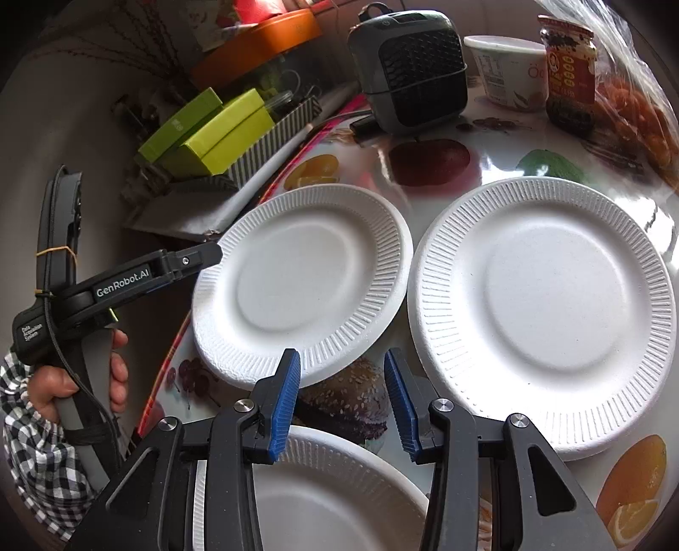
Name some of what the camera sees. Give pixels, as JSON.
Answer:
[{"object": "jar", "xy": [571, 72]}, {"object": "white tub", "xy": [509, 72]}, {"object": "small grey fan heater", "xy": [412, 64]}]

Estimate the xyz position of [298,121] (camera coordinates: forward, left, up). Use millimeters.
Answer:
(365, 65, 275)

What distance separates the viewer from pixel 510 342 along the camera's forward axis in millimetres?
108

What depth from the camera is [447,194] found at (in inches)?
6.94

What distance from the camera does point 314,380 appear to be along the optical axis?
13.0 cm

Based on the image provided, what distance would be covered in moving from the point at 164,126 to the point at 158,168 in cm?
29.9

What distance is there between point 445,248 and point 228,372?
15.3 centimetres

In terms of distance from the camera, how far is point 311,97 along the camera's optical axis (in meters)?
0.363

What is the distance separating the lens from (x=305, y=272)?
18.9 centimetres

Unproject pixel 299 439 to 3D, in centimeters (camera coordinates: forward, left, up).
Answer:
(11.6, 2.0, -7.6)

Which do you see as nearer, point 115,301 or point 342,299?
point 115,301

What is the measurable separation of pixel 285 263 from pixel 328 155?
152 millimetres

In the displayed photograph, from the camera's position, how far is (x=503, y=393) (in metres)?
0.093

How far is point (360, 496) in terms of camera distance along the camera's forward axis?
97 millimetres

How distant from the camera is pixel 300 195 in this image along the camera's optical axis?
0.727ft

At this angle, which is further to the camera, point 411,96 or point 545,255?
point 411,96

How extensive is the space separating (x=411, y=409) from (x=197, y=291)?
0.190m

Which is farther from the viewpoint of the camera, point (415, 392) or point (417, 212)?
point (417, 212)
